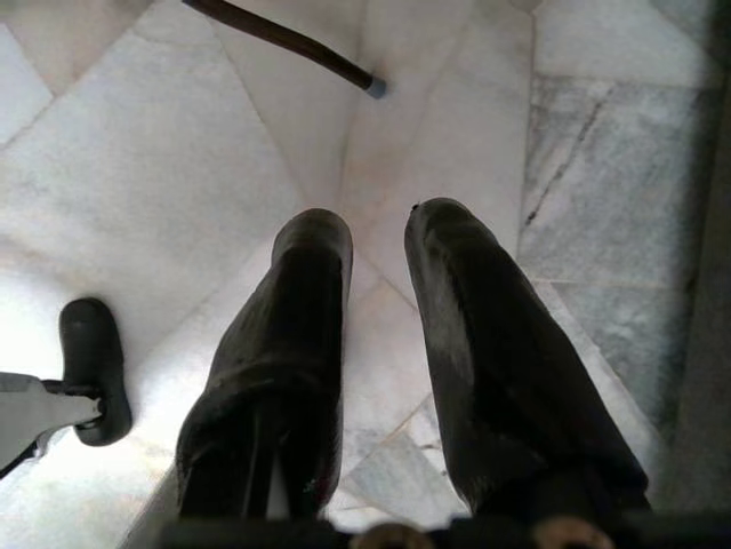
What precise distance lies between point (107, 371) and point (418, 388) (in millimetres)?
418

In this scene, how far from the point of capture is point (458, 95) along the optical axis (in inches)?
25.66

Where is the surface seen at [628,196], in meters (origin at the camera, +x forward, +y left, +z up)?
(0.681, -0.391, 0.112)

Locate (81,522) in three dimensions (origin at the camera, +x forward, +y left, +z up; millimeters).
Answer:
(652, 392, -348)

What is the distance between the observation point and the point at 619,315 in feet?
2.271

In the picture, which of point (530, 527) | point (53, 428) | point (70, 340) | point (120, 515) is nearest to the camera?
point (530, 527)

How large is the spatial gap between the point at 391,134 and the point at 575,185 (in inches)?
10.94

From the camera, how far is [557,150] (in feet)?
2.191

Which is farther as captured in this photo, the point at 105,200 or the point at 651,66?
the point at 651,66

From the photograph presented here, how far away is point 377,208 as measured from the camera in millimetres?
645

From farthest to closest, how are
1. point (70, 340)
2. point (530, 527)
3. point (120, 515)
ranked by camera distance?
1. point (120, 515)
2. point (70, 340)
3. point (530, 527)

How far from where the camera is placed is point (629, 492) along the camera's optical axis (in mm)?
79

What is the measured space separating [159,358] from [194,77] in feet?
1.265

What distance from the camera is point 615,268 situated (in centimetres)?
68.7

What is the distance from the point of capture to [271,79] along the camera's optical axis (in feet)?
2.076

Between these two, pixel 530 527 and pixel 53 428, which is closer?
pixel 530 527

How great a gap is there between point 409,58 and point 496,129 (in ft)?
0.515

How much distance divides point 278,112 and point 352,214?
17.1cm

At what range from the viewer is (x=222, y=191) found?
0.631 m

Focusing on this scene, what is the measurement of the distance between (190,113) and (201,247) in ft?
0.594

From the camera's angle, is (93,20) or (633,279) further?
(633,279)

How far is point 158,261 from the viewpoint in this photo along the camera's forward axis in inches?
24.84

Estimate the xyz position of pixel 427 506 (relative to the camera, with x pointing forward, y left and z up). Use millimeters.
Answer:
(677, -94, -340)
